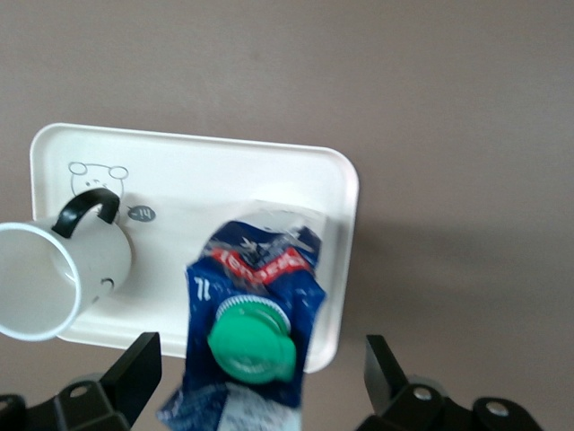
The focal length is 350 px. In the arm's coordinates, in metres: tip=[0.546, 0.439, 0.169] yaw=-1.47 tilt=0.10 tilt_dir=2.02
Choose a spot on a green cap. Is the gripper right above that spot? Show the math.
Green cap: pixel (252, 346)
Where the gripper would land: (266, 343)
Error right in the image ~ -0.002 m
Error up in the image ~ 0.012 m
Image right, in the arm's axes = (cos(yaw), sin(yaw)) = (cos(-1.47), sin(-1.47)) = (0.101, -0.995)
Image up, in the arm's axes = (-sin(yaw), cos(yaw)) = (0.995, 0.101)
Move = error right * image right + error up * image up = -0.002 * (0.101, -0.995) + 0.012 * (0.995, 0.101) = (0.012, 0.003) m
Target = tip + move = (0.546, 0.439) + (0.012, 0.003) = (0.558, 0.442) m
Length of the move = sqrt(0.012**2 + 0.003**2) = 0.012 m
Lined up (within 0.02 m)? 0.012 < 0.02, so yes
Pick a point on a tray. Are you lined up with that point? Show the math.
Tray: pixel (182, 184)
Where the gripper would land: (266, 343)
Error right in the image ~ -0.104 m
Error up in the image ~ 0.066 m
Image right, in the arm's axes = (cos(yaw), sin(yaw)) = (cos(-1.47), sin(-1.47)) = (0.101, -0.995)
Image up, in the arm's axes = (-sin(yaw), cos(yaw)) = (0.995, 0.101)
Move = error right * image right + error up * image up = -0.104 * (0.101, -0.995) + 0.066 * (0.995, 0.101) = (0.055, 0.110) m
Target = tip + move = (0.546, 0.439) + (0.055, 0.110) = (0.601, 0.549) m
Length of the move = sqrt(0.055**2 + 0.110**2) = 0.123 m
Lined up (within 0.02 m)? 0.123 >= 0.02, so no
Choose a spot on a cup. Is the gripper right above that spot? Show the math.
Cup: pixel (56, 271)
Where the gripper would land: (266, 343)
Error right in the image ~ -0.223 m
Error up in the image ~ -0.014 m, after correcting for the viewing angle (in raw pixels, the point is above the landing spot)
Image right, in the arm's axes = (cos(yaw), sin(yaw)) = (cos(-1.47), sin(-1.47)) = (0.101, -0.995)
Image up, in the arm's axes = (-sin(yaw), cos(yaw)) = (0.995, 0.101)
Move = error right * image right + error up * image up = -0.223 * (0.101, -0.995) + (-0.014) * (0.995, 0.101) = (-0.036, 0.220) m
Target = tip + move = (0.546, 0.439) + (-0.036, 0.220) = (0.510, 0.659) m
Length of the move = sqrt((-0.036)**2 + 0.220**2) = 0.223 m
Lined up (within 0.02 m)? 0.223 >= 0.02, so no
